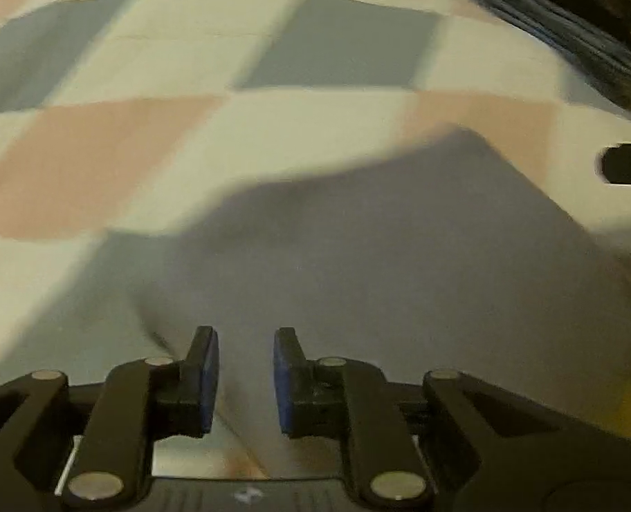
### What's the camera depth reading for the point at (173, 74)?
346mm.

### Could you tell me how far apart the point at (600, 61) and the point at (196, 24) really are?
379mm.

### does the camera sit more than 100mm from the point at (622, 299)
Yes.

### Not the pixel distance, the real one: how far is the point at (459, 266) from the point at (559, 41)?
349mm.

### What depth would a depth sensor at the camera report for the point at (481, 285)?
247mm.

### Checking: how far is the point at (600, 61) from my camera right now?
424mm.

### If you measured straight from the point at (622, 299) to the point at (173, 74) with a ruler, what would you get?
331mm.

### Can you tell me whether the point at (559, 41) or the point at (459, 266) is closer to the camera?
The point at (459, 266).

